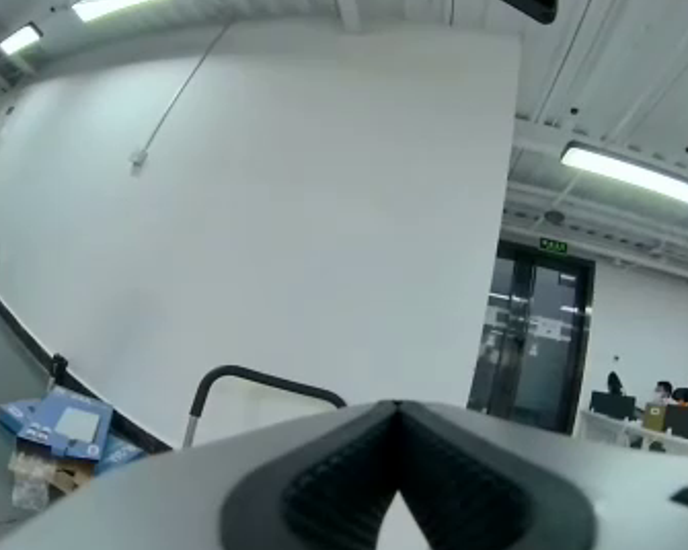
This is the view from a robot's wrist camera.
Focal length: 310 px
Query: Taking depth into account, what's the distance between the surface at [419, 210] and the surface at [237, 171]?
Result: 0.86 metres
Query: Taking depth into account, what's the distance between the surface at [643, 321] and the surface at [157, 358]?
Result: 5.02 metres
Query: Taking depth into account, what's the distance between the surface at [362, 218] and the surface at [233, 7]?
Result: 1.88 metres
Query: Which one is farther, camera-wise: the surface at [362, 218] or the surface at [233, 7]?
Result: The surface at [233, 7]
